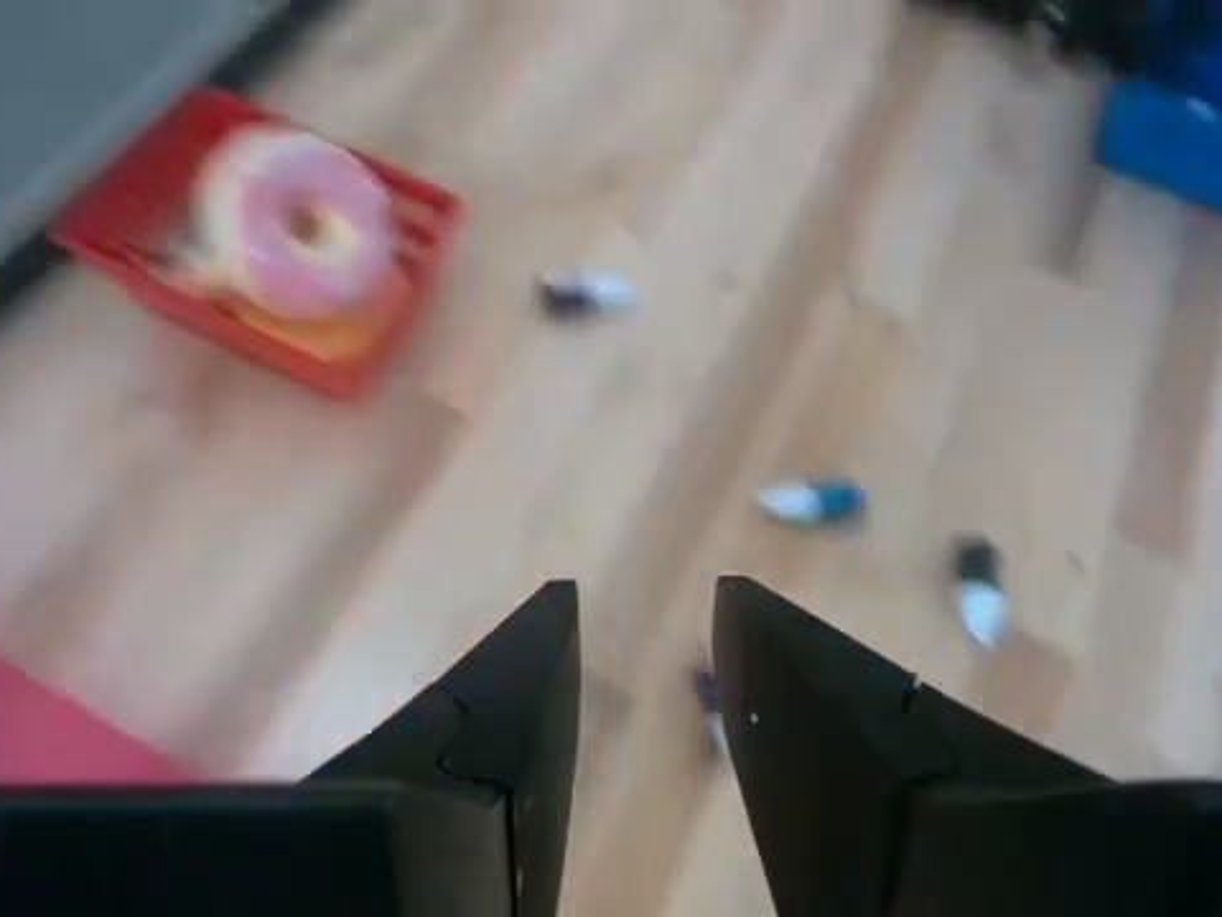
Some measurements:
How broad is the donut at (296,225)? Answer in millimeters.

82

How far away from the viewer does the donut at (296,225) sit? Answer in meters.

0.360

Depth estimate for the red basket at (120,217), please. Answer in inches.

15.1

